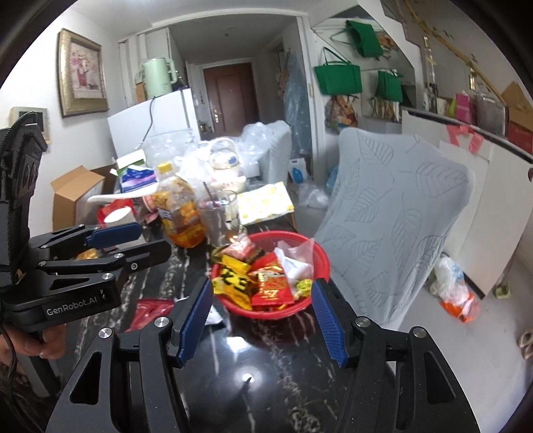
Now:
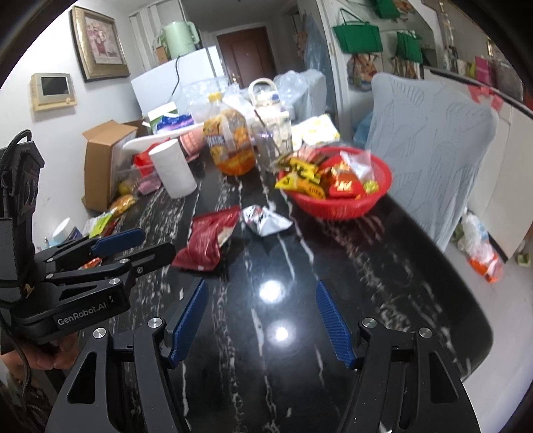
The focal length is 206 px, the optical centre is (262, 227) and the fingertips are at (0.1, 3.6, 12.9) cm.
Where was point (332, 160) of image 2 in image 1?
[265, 258]
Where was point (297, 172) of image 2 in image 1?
[223, 278]
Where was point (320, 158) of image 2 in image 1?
[254, 254]
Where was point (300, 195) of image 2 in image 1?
[225, 300]
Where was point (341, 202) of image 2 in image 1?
[264, 312]
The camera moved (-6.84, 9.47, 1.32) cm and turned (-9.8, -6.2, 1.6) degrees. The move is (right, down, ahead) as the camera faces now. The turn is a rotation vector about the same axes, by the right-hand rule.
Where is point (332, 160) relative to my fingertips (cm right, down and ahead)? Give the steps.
Same point in image 1: (265, 258)
Lens distortion: too large to triangulate
Depth by eye ≈ 28.1 cm
Right of the camera ≈ 10.5 cm
Down from the camera ≈ -10.0 cm
From the fingertips = (right, down, depth) - fingertips = (10.5, -10.0, 28.1) - (0.1, 3.6, 12.9) = (10.4, -13.6, 15.2) cm
Between the fingers? no
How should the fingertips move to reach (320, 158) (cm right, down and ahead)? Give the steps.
Same point in image 1: (254, 254)
Lens distortion: too large to triangulate
Depth by eye ≈ 29.8 cm
Right of the camera ≈ 9.0 cm
Down from the camera ≈ -10.7 cm
From the fingertips = (right, down, depth) - fingertips = (9.0, -10.7, 29.8) - (0.1, 3.6, 12.9) = (8.9, -14.3, 16.9) cm
Between the fingers? no
